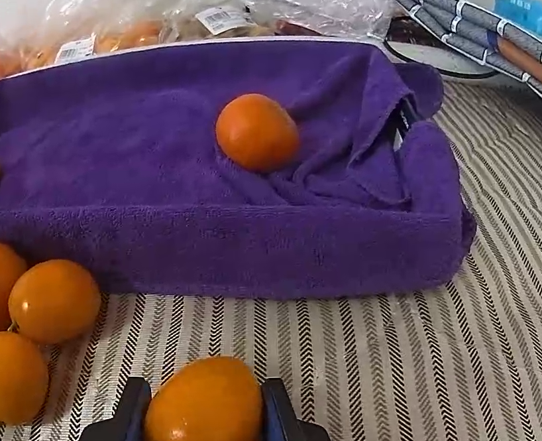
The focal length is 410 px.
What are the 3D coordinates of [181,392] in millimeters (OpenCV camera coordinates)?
(-22, 43, 95)

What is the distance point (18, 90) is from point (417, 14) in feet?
1.182

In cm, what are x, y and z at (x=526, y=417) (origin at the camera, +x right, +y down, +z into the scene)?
(9.4, 6.3, 11.2)

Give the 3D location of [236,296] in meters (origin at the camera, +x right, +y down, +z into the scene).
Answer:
(-0.013, 0.028, 0.152)

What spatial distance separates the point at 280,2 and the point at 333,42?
81 millimetres

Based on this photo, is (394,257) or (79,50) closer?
(394,257)

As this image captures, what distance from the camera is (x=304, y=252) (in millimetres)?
139

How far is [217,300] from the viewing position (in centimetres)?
15.5

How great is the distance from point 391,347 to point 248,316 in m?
0.053

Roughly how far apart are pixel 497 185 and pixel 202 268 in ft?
0.573

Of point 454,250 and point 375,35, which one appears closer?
point 454,250

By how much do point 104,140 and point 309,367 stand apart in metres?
0.197

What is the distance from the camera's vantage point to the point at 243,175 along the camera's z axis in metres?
0.199

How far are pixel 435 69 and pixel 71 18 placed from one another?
1.250 feet

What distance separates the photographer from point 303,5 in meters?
0.323

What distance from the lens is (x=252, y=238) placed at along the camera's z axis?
138 millimetres

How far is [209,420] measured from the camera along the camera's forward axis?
9.0 centimetres

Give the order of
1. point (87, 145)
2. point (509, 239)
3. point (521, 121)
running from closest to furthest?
point (509, 239) < point (87, 145) < point (521, 121)

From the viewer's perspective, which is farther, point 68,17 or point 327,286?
point 68,17

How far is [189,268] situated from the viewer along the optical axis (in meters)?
0.146

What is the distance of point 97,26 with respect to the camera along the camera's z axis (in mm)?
380

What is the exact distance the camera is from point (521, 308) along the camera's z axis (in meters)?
0.146

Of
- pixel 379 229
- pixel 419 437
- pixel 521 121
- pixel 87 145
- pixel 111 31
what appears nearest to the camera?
pixel 419 437
